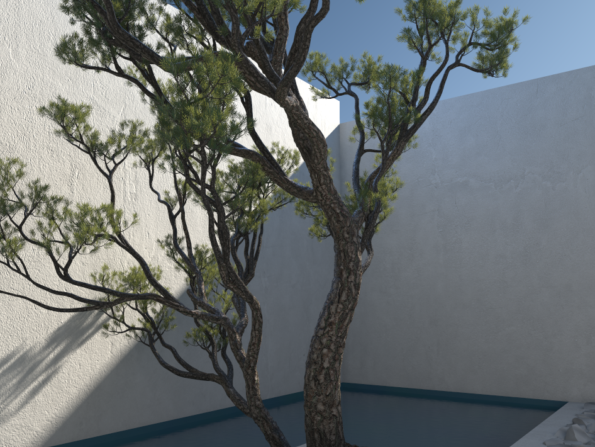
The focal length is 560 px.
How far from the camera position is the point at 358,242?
2557 mm

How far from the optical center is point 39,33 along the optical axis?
3326 millimetres

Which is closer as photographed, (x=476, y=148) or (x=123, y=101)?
(x=123, y=101)

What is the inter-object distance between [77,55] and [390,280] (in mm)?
3797

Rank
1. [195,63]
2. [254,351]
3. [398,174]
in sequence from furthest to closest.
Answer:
[398,174] → [254,351] → [195,63]

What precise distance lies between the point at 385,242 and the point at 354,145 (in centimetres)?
110

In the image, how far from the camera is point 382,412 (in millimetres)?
4290

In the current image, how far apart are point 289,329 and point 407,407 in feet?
4.05

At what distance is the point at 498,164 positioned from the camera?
5.06 m

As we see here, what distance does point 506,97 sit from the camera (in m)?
5.10

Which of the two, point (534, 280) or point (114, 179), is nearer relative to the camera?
point (114, 179)

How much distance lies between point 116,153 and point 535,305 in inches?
144

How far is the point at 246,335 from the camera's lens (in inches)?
179

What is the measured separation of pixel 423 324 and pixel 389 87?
3.16m

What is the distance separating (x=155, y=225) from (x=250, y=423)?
1566mm

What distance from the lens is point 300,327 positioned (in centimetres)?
518

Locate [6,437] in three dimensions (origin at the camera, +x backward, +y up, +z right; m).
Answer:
(-2.88, -1.14, -1.56)

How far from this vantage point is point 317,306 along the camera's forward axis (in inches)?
214

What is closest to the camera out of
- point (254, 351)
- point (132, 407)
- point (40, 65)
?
point (254, 351)

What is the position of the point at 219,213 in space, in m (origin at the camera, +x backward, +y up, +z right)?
(-2.37, 0.04, -0.33)

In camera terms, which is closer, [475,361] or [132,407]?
[132,407]

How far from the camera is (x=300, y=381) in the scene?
200 inches

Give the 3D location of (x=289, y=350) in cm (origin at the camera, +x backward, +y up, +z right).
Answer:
(-500, -116, -7)
